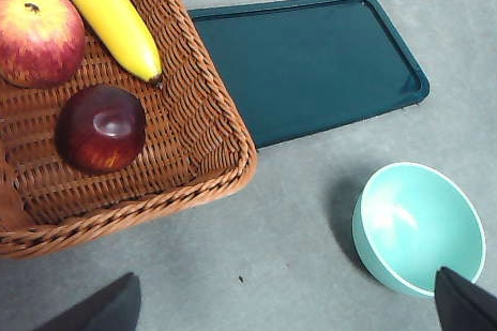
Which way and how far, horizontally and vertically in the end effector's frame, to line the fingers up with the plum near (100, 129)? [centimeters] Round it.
13 left, then 2 down
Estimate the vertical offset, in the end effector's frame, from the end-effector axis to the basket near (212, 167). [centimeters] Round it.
7 down
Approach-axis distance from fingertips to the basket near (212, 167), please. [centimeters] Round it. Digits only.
26
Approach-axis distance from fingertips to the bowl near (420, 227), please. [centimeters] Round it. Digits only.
31
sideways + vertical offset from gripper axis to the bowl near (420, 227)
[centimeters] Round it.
12 right, then 15 down
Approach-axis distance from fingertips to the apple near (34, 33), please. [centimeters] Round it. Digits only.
25
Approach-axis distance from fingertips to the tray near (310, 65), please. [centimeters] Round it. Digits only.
42
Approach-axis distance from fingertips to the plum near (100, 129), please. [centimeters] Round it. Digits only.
22
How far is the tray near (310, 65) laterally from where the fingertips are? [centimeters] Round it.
2 right
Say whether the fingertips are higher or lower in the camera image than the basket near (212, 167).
lower
